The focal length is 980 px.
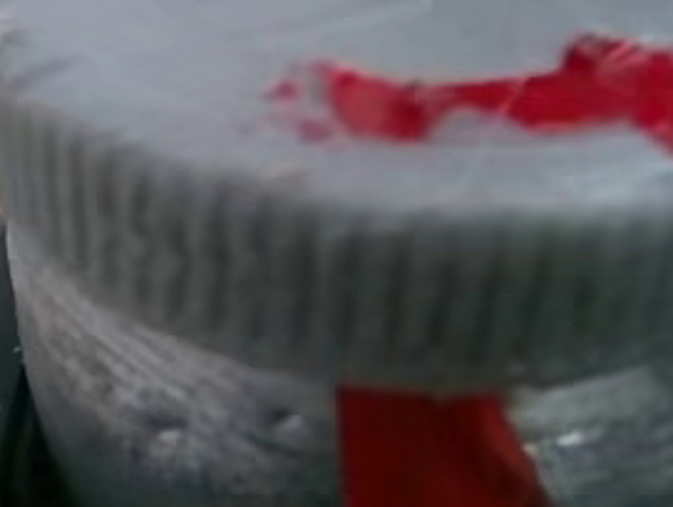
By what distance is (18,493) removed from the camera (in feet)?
0.203

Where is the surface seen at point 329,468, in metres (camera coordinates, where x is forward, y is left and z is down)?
(0.057, 0.001, 0.012)

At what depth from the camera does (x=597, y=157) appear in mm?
53

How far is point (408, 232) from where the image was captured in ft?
0.171

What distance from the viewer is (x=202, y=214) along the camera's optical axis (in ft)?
0.174

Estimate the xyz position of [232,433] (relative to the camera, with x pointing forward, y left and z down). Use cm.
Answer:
(5.6, 0.6, 1.0)

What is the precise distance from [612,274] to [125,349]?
27 millimetres

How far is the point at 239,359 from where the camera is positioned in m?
0.055

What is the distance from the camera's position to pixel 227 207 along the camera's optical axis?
5.3cm

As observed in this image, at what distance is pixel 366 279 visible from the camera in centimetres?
5.3

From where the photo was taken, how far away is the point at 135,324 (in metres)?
0.056

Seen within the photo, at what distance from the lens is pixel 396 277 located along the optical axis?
53 millimetres

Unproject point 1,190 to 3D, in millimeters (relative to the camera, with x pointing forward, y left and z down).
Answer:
(56, 20, -4)
